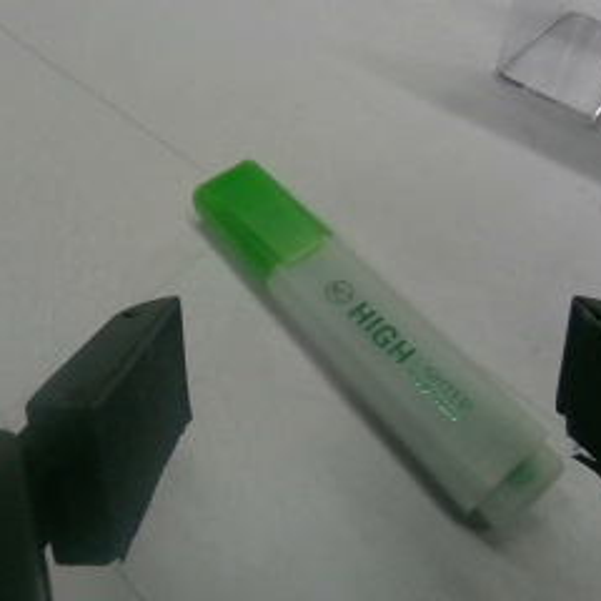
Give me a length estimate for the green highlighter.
12.0 centimetres.

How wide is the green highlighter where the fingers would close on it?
2.5 centimetres.

